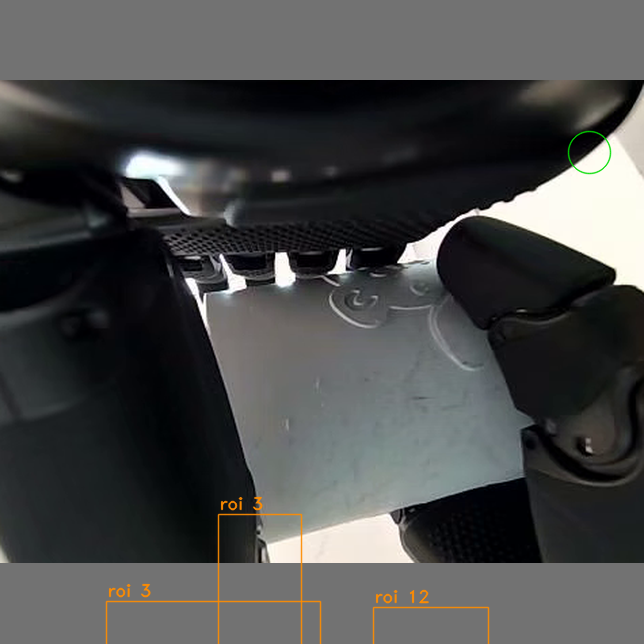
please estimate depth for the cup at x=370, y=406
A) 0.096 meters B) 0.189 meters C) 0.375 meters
A) 0.096 meters
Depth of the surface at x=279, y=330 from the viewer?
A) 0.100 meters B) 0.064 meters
A) 0.100 meters
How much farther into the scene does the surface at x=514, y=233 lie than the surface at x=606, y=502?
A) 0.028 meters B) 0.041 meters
A) 0.028 meters
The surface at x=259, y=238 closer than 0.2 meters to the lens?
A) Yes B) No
A) Yes
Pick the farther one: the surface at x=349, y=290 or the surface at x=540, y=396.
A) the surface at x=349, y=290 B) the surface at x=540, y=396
A) the surface at x=349, y=290
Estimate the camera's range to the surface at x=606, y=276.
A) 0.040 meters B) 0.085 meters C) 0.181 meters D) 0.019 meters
B) 0.085 meters
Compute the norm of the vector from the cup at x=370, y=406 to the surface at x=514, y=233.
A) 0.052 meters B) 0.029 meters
A) 0.052 meters
